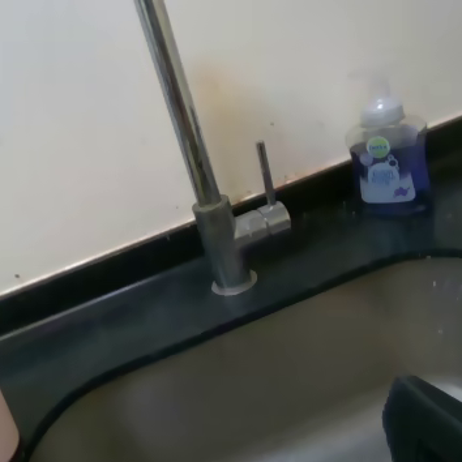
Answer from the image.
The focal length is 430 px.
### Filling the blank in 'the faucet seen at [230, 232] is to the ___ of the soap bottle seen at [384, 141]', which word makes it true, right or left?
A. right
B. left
B. left

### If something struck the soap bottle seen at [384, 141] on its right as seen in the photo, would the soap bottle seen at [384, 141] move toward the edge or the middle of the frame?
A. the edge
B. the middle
B. the middle

